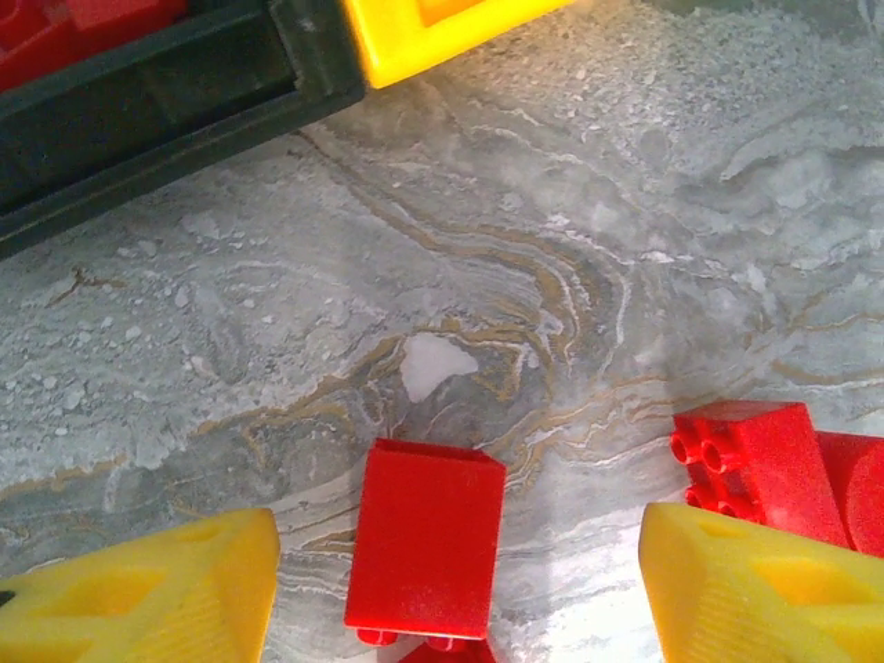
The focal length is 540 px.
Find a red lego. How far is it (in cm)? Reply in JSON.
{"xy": [421, 531], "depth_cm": 12.0}
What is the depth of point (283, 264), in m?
0.154
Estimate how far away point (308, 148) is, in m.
0.158
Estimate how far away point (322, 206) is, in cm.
15.7
